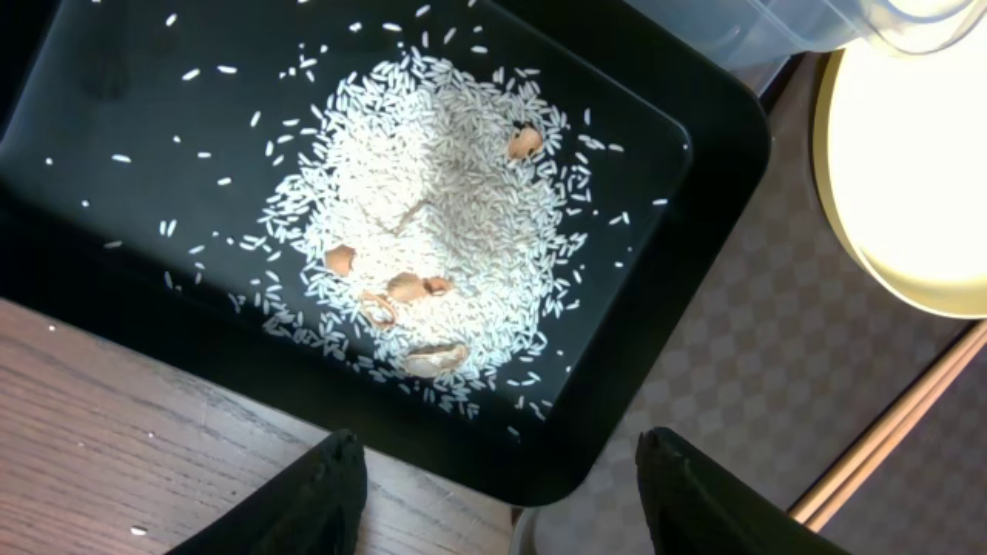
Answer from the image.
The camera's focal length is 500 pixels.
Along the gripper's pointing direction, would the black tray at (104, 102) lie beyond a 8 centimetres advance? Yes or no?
yes
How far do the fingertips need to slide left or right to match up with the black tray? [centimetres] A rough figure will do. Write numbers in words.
left: fifteen centimetres
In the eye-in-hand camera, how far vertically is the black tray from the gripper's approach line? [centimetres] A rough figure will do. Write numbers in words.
up: five centimetres
